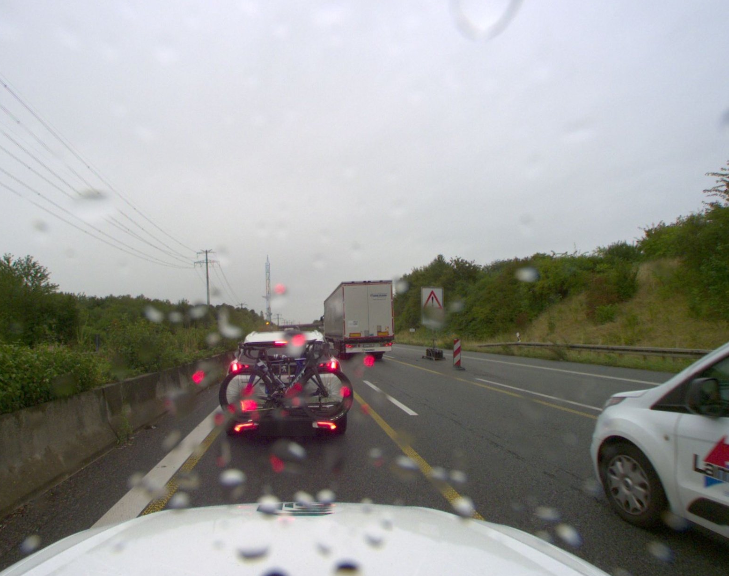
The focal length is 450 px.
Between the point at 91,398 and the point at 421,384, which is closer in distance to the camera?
the point at 91,398

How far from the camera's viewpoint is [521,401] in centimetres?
1019

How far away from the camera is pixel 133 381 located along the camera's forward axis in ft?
22.6

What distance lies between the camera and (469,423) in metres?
7.67

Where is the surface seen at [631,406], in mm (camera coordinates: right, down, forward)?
(2065, 945, 3947)

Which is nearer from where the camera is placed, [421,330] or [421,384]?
[421,384]

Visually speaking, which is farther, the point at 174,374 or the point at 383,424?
the point at 174,374

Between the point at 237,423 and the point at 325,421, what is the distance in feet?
3.58

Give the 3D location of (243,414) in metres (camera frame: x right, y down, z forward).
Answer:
(-1.53, 1.57, 5.41)

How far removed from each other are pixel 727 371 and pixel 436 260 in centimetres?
6762

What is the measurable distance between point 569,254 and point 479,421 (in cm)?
3821

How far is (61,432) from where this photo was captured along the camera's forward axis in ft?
14.9

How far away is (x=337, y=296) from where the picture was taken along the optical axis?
26154mm

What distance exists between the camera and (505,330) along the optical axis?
3935cm

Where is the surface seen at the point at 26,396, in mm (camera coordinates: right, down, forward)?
(-3418, 1071, 4014)

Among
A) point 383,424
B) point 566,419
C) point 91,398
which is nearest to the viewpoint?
point 91,398

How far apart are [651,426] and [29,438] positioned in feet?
17.7

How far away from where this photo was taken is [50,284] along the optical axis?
3915 cm

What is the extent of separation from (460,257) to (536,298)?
20.8 meters

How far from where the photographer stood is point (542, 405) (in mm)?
9562

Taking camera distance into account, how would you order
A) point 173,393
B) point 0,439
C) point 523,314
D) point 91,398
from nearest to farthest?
1. point 0,439
2. point 91,398
3. point 173,393
4. point 523,314

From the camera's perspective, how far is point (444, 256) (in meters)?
69.9

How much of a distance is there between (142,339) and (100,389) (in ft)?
9.37
